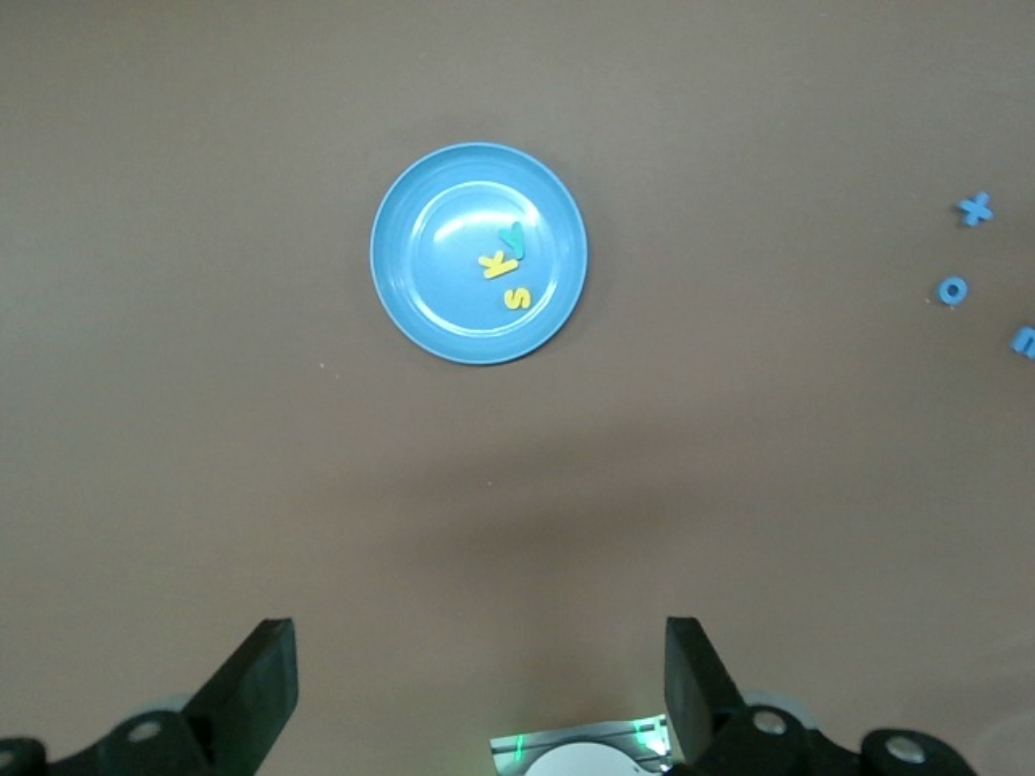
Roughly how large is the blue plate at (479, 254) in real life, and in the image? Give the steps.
Actual span ≈ 19.7 cm
Edges: (478, 143), (478, 362)
Span in pixels = 362 - 143 = 219 px
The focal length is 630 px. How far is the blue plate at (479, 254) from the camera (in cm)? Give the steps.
Depth = focal length · actual span / span in pixels = 630 · 19.7 / 219 = 56.7 cm
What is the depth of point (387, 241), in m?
0.574
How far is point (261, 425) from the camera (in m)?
0.625
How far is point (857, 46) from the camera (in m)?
0.551
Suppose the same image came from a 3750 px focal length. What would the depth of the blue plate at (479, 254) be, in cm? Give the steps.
Depth = focal length · actual span / span in pixels = 3750 · 19.7 / 219 = 337.3 cm
